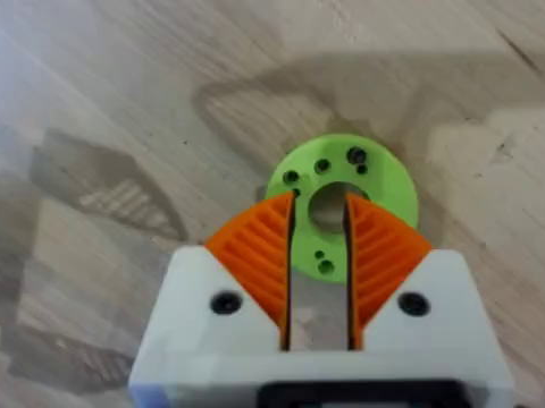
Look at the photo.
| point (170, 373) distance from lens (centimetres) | 11.9 |
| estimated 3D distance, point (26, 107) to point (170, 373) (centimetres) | 22.0 |
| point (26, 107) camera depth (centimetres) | 26.8 |
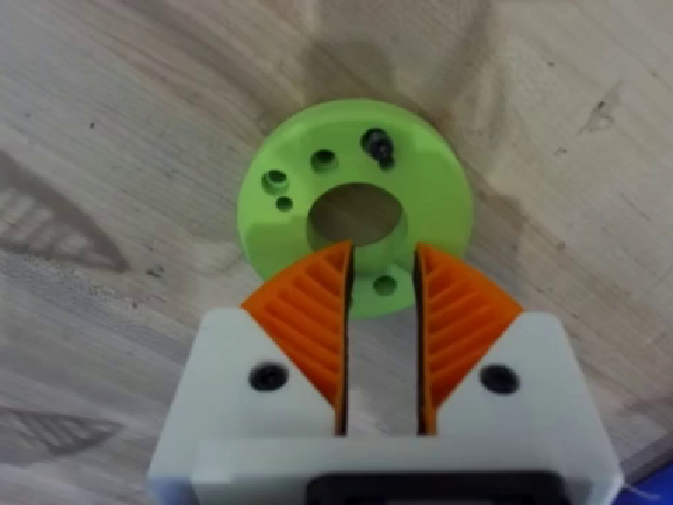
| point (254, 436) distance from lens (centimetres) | 12.5 |
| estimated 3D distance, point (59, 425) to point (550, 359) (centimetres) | 25.2 |
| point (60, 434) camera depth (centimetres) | 28.0 |
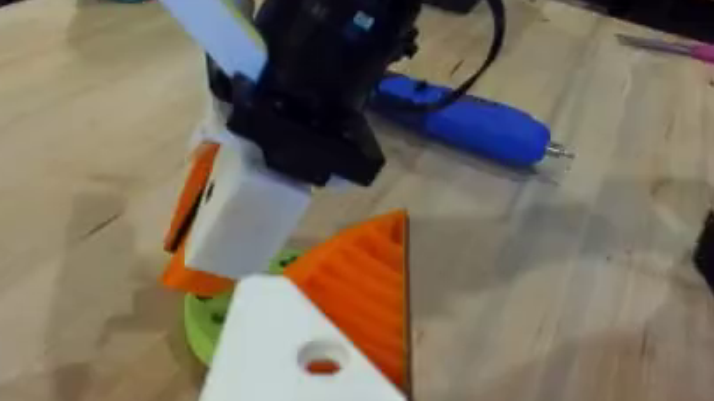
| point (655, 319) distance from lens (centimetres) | 39.9 |
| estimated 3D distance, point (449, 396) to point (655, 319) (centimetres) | 15.9 |
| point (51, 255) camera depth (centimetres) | 38.7 |
